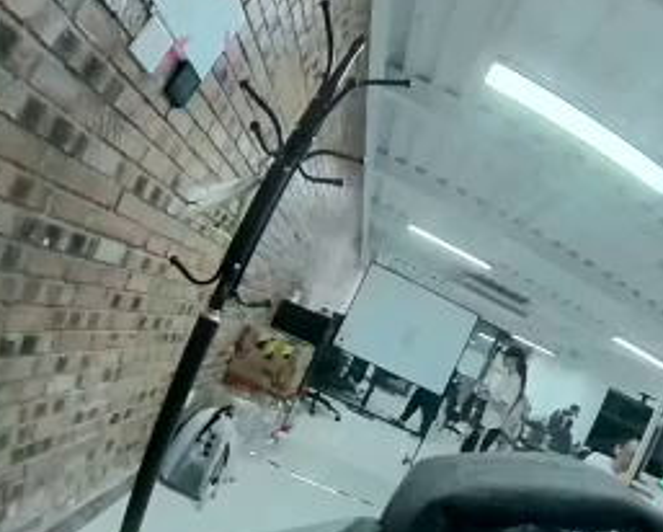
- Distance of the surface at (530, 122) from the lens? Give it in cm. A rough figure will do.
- Close to 251 cm.
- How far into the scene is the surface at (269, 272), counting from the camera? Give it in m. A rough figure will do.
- About 2.31 m.
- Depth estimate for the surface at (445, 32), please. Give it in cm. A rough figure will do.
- The camera is 223 cm from the surface at (445, 32).
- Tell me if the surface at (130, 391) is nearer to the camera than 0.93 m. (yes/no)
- No.
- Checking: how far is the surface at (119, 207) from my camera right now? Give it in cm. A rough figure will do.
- Looks like 89 cm.
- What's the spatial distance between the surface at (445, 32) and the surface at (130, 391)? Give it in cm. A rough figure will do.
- Estimated: 251 cm.
